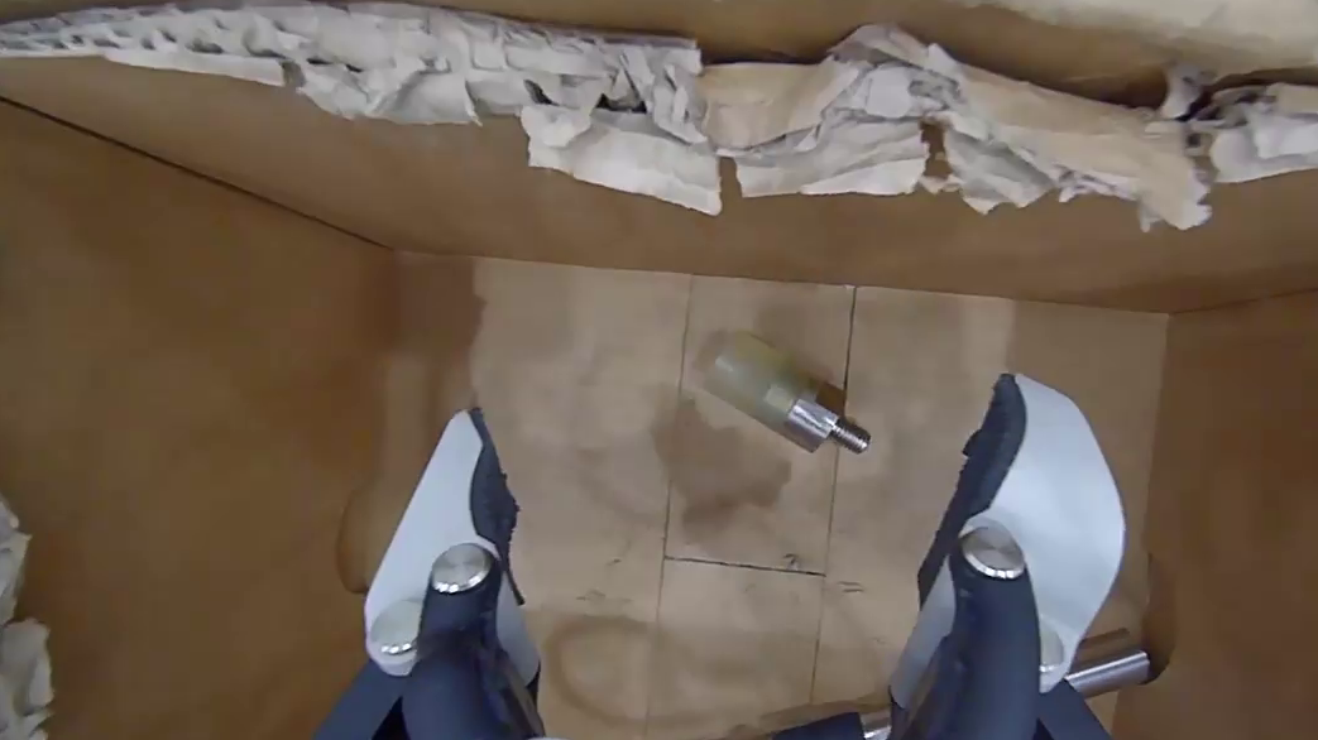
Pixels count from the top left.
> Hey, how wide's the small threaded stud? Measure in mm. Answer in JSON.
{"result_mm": 26}
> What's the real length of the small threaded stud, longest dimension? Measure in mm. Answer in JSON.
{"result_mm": 70}
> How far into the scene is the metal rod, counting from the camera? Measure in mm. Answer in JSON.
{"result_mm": 208}
